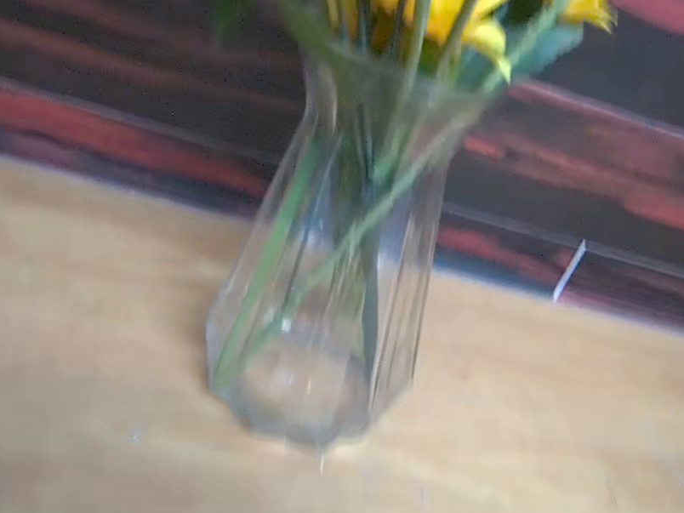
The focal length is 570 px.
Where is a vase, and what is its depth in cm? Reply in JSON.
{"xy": [352, 215], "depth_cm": 23.4}
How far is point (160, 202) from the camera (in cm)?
41.7
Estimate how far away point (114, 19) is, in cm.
39.7
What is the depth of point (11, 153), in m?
0.442
